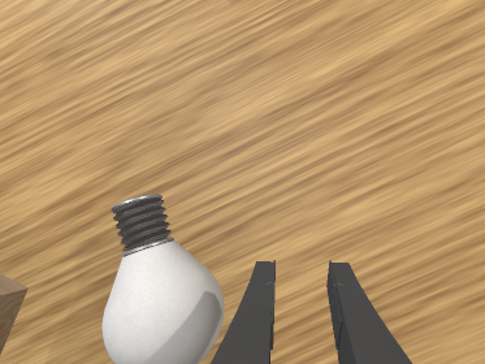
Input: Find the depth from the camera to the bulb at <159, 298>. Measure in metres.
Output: 0.153
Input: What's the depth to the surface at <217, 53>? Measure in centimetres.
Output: 20.8
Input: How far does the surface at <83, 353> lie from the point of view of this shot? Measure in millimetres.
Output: 222
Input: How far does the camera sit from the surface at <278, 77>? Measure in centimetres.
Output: 19.5
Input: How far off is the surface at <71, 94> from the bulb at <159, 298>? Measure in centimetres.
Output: 15.8
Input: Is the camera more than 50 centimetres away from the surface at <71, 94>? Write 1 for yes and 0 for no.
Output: 0
